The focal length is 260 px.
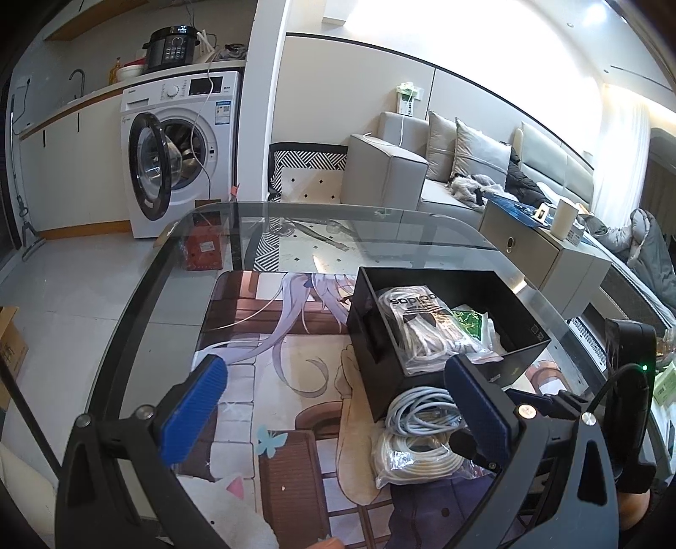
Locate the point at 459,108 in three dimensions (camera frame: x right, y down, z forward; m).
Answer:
(0.926, -1.290, 1.468)

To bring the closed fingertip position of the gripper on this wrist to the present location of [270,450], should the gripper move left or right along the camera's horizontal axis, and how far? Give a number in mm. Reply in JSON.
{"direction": "left", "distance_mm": 49}

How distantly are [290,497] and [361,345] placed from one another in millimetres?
146

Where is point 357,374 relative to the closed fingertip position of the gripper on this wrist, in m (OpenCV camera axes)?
(0.020, 0.052, 0.098)

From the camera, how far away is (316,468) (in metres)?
0.15

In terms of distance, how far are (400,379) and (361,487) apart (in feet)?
0.30

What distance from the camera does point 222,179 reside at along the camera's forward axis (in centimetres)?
105.5

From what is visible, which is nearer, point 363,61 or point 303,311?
point 303,311

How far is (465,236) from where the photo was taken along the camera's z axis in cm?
56.1

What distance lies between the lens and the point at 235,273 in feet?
1.05

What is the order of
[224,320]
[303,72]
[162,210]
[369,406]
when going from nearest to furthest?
[369,406] → [224,320] → [162,210] → [303,72]

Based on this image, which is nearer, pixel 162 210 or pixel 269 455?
pixel 269 455

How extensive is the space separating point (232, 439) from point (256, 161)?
1190 mm

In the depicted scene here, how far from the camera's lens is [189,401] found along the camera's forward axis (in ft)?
0.24

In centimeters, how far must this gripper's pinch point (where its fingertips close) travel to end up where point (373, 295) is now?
8.5

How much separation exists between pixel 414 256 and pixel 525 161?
2.12 m

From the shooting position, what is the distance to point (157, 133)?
2.093 feet

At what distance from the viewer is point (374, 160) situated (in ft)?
3.71

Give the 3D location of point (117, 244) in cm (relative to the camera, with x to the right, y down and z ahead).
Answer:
(-126.1, -21.0, 109.0)

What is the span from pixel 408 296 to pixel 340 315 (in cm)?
8.8

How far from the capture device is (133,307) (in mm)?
244

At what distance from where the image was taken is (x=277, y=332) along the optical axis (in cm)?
25.5

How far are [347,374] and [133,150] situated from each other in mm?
1315

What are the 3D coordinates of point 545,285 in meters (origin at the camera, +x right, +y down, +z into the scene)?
(0.708, 0.015, 0.669)

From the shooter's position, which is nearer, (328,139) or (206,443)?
(206,443)

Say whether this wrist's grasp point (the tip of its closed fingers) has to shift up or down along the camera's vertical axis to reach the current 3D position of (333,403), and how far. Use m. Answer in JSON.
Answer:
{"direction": "down", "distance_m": 0.068}

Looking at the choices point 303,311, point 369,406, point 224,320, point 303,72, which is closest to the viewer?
point 369,406
